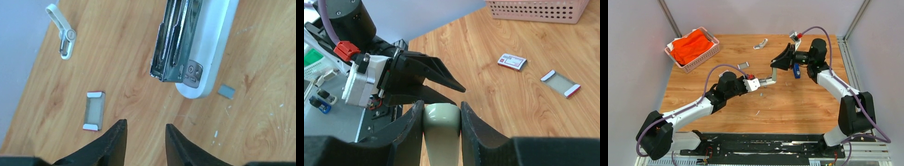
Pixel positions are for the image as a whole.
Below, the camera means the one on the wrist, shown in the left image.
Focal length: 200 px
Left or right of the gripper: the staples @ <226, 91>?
right
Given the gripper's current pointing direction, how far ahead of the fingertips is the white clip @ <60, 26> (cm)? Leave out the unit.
31.9
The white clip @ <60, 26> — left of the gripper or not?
Yes.
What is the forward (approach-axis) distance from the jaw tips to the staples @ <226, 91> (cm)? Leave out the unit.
9.5
